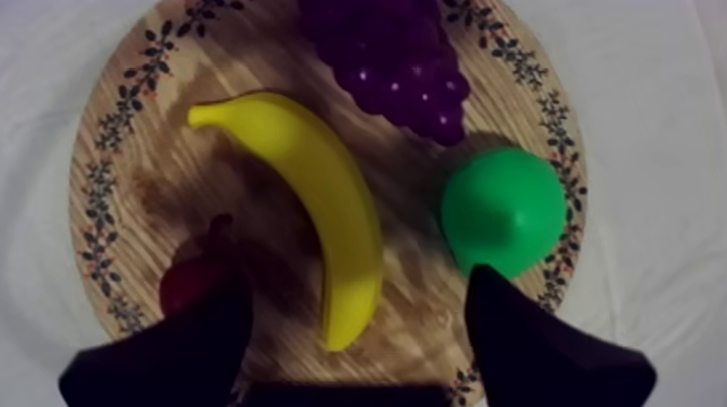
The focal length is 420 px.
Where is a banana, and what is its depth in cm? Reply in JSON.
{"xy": [274, 126], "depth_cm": 18.5}
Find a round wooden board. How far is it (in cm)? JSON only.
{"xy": [162, 175], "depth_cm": 20.1}
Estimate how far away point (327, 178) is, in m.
0.187
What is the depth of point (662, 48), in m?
0.252
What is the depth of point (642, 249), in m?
0.276
